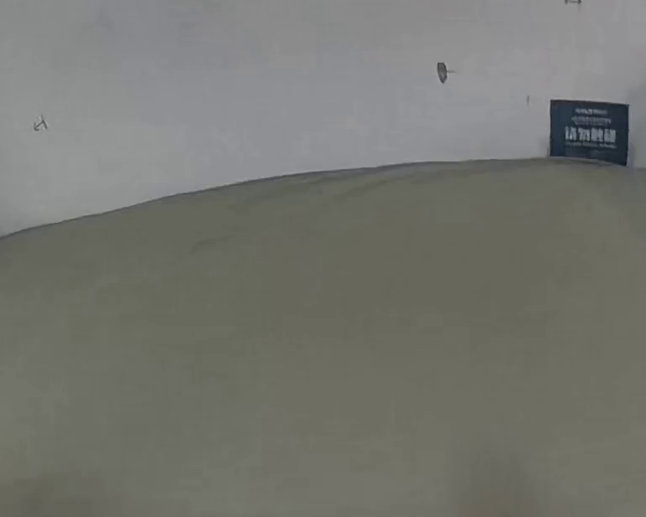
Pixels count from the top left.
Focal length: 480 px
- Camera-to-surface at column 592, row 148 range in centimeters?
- 92.9 cm.
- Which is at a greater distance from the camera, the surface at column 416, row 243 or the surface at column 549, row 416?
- The surface at column 416, row 243.
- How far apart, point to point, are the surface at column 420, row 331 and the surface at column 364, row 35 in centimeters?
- 73.0 cm.
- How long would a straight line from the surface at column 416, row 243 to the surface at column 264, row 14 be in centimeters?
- 64.7 cm.
